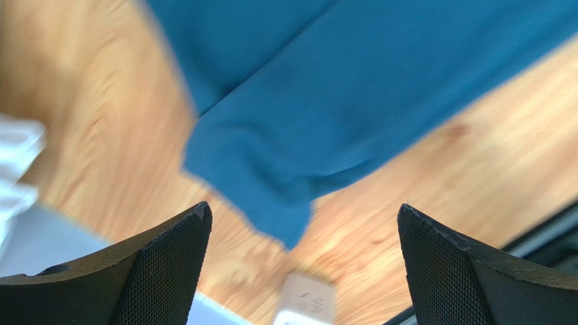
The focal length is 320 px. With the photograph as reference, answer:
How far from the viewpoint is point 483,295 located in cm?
7.4

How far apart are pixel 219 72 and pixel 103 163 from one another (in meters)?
0.17

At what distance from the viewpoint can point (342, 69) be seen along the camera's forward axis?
243 millimetres

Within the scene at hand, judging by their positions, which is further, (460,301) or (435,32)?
(435,32)

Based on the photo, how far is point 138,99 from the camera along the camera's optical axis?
0.29 meters

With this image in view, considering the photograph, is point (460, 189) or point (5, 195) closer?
point (460, 189)

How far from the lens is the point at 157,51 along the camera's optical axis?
0.886 feet

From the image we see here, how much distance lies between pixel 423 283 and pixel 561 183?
221mm

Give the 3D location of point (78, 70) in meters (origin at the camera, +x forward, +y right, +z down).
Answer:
(0.294, -0.186, -0.081)

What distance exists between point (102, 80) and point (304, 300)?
0.919 ft

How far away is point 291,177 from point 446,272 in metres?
0.21

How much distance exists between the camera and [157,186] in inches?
13.35

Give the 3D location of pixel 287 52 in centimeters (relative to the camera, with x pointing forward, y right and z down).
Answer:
(24.5, -0.1, -8.3)

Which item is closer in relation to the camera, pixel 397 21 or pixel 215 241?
pixel 397 21

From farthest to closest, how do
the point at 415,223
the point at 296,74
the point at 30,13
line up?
the point at 30,13 > the point at 296,74 > the point at 415,223

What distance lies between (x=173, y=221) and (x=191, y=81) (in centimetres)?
18.2

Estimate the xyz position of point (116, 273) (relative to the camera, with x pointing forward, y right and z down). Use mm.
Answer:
(77, -40, 26)

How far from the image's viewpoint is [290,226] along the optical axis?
0.32 meters

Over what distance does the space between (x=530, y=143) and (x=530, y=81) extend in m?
0.05

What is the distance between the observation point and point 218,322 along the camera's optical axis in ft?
1.41

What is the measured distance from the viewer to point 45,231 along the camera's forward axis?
41.9cm

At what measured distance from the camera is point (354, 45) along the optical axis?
0.765 ft

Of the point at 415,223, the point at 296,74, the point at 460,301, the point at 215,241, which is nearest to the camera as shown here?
the point at 460,301
